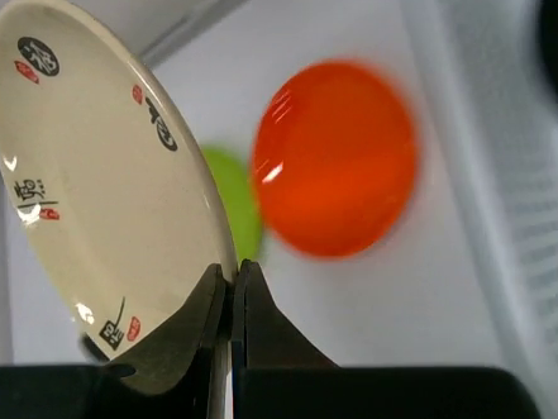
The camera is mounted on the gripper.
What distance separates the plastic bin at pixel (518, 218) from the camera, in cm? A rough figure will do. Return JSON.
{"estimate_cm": 24}
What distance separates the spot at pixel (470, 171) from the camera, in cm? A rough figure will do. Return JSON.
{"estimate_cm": 23}
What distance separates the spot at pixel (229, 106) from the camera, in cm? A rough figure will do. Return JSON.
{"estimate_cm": 47}
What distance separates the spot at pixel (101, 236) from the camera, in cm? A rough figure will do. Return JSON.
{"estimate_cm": 21}
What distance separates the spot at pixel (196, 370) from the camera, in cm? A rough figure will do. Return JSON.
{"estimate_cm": 7}
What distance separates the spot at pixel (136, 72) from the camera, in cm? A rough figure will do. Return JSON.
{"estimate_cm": 14}
